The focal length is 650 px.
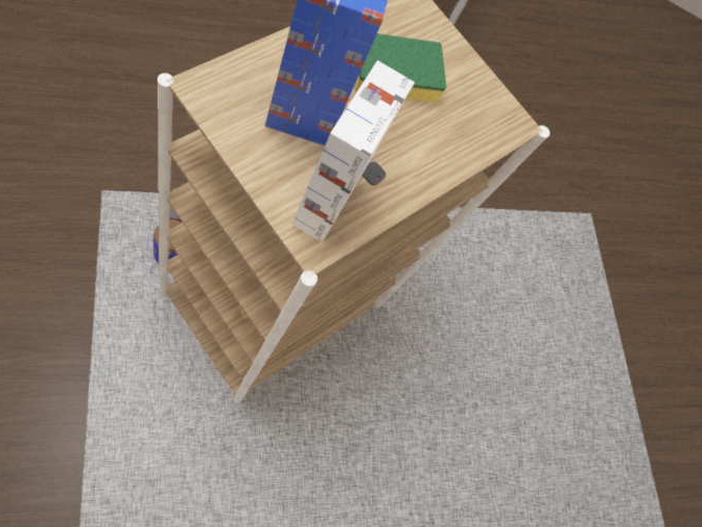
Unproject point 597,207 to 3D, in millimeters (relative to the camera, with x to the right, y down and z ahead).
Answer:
(1034, -235, 2793)

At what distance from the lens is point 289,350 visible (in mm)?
1184

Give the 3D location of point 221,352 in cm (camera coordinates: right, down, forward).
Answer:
(-25.7, 17.8, 128.5)

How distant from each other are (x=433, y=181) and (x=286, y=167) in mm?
168

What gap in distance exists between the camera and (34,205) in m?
2.15

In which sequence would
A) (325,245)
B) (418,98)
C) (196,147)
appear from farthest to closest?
(196,147) → (418,98) → (325,245)

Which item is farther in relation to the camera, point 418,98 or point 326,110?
point 418,98

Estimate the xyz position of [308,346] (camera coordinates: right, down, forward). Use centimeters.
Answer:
(-8.7, 17.1, 133.8)

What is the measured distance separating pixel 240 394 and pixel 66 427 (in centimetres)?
102.6

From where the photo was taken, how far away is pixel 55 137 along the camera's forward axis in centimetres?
226.4

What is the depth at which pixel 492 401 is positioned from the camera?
1.41 m

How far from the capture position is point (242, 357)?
1157mm

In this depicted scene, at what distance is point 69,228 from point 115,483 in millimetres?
1245

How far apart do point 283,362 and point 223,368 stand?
0.401 ft

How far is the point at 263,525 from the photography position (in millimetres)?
1195

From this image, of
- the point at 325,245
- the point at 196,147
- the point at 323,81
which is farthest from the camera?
the point at 196,147

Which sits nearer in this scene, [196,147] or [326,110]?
[326,110]

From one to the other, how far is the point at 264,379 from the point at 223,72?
719 millimetres

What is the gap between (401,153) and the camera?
747mm

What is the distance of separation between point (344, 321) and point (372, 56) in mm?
726

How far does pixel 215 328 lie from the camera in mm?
1163

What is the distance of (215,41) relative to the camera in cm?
259.6
